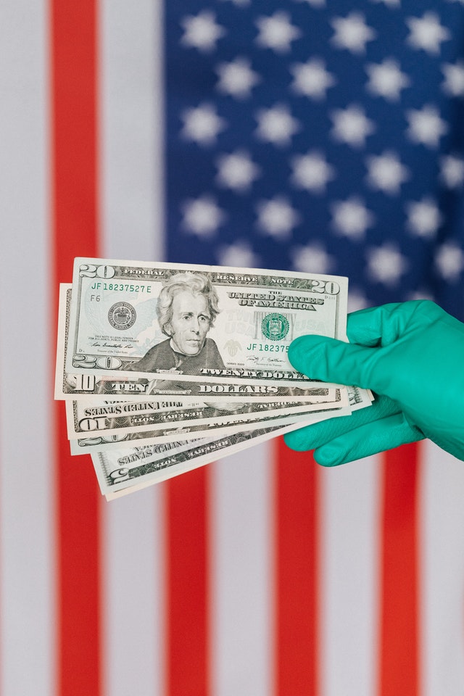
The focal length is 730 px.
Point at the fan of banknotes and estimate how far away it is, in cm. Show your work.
Location: (188, 362)
Edges: (55, 388), (344, 334)
Span in pixels = √((344 - 55)² + (388 - 334)²) = 294 px
Actual span ≈ 16.6 cm
Distance from the camera = focal length · actual span / span in pixels = 730 · 16.6 / 294 = 41.2 cm
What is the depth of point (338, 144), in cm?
44.4
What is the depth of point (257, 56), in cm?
43.4
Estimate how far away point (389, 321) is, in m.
0.400
